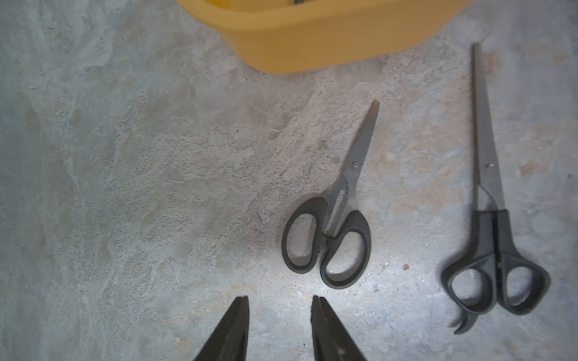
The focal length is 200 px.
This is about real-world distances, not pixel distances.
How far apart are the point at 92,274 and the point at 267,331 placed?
157 mm

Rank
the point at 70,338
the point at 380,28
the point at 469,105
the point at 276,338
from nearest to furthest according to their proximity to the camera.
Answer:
the point at 380,28, the point at 469,105, the point at 276,338, the point at 70,338

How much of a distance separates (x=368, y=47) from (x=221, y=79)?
0.096 metres

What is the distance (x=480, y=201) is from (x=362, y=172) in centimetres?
7.1

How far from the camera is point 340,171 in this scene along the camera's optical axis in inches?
5.31

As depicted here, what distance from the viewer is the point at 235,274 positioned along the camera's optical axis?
0.152 metres

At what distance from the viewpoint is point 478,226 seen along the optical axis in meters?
0.122

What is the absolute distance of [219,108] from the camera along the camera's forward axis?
0.145 m

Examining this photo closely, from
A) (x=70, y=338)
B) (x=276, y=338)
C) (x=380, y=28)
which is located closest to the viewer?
(x=380, y=28)

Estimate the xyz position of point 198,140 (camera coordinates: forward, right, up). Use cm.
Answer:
(14.9, -6.2, 3.3)

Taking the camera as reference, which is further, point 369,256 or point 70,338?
point 70,338

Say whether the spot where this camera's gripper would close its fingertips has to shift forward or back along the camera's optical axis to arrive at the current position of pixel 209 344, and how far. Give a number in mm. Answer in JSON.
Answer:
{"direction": "back", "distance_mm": 31}

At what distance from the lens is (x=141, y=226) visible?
0.163 m

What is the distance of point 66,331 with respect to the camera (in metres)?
0.183

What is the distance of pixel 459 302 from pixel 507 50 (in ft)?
0.462

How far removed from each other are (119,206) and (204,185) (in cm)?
7.8

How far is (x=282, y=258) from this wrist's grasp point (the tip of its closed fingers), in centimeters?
5.1

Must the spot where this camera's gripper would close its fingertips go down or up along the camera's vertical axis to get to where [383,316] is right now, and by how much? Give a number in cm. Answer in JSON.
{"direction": "down", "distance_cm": 3.2}

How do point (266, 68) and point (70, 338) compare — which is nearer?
point (266, 68)

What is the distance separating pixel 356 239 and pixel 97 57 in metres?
0.233

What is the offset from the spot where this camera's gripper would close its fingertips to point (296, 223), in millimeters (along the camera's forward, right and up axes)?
(47, 10, 27)

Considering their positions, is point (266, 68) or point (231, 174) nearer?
point (266, 68)

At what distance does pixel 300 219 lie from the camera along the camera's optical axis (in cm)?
14.2

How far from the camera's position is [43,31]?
6.44 inches

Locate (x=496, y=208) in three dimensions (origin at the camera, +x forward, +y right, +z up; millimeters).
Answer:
(120, 128, -11)

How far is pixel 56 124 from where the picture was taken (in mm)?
168

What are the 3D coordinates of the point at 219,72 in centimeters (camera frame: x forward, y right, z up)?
(14.3, -4.5, 7.6)
